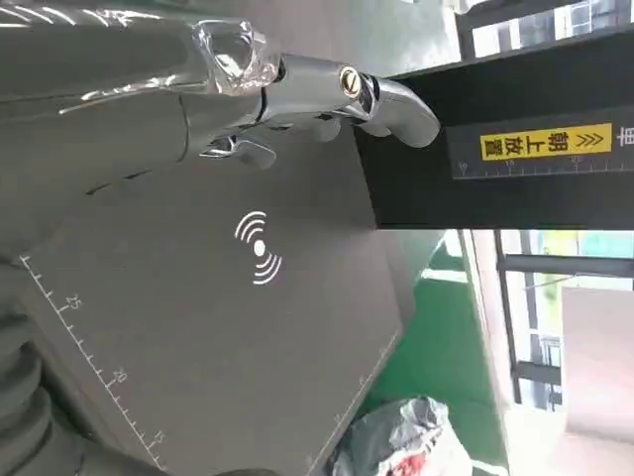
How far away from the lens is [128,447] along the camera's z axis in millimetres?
219

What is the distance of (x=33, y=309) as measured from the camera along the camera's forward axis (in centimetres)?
18.5

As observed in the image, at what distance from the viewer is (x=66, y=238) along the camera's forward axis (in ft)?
0.652

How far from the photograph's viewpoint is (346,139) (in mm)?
428
